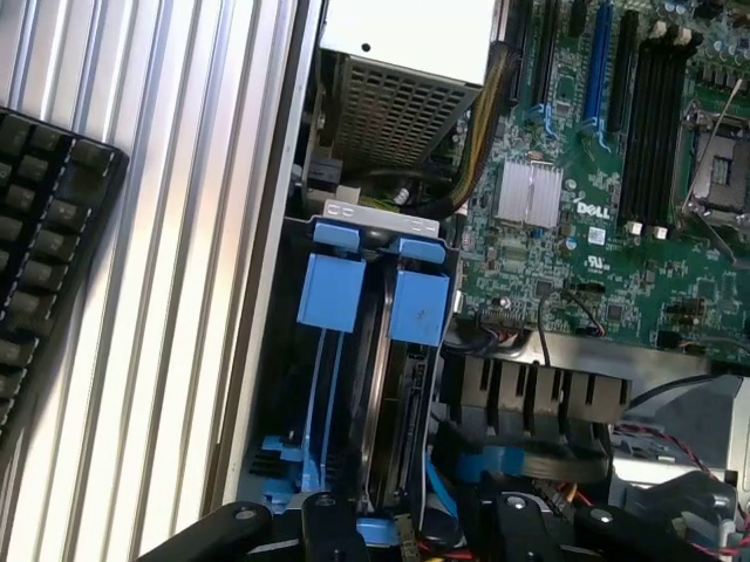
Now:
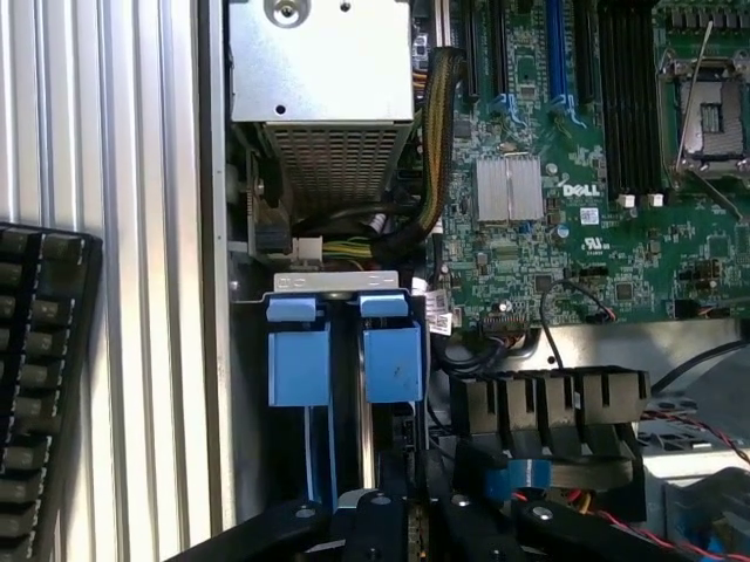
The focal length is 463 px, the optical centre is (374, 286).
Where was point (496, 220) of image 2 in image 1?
[511, 220]
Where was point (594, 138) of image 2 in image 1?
[614, 165]
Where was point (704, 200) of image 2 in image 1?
[701, 244]
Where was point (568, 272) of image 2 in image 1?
[568, 283]
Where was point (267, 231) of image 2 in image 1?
[321, 162]
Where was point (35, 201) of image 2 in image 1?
[69, 106]
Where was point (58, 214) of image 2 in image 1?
[89, 124]
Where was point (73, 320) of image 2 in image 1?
[85, 228]
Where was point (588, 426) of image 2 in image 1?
[569, 420]
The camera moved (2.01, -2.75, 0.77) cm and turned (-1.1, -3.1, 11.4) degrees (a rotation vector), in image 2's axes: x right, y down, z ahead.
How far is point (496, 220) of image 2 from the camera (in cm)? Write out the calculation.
Match in image 1: (511, 220)
Lens distortion: small
With the camera's turn undone = (511, 220) rotated by (1.1, 3.1, -11.4) degrees = (522, 181)
Disparity in y = 181 - 220 = -39 px
Pixels from centre = 181 - 286 = -105 px
Depth = (focal length * move down - pixels from centre * move ahead) / disparity = (463 * (-2.75) - (-105) * 0.77) / (-39) = (-1273.25 - (-80.85)) / (-39) = -1192.4 / (-39) = 30.6 cm
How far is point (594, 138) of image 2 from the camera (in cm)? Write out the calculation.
Match in image 1: (614, 165)
Lens distortion: small
With the camera's turn undone = (614, 165) rotated by (1.1, 3.1, -11.4) degrees = (617, 103)
Disparity in y = 103 - 138 = -35 px
Pixels from centre = 103 - 286 = -183 px
Depth = (focal length * move down - pixels from centre * move ahead) / disparity = (463 * (-2.75) - (-183) * 0.77) / (-35) = (-1273.25 - (-140.91)) / (-35) = -1132.34 / (-35) = 32.4 cm
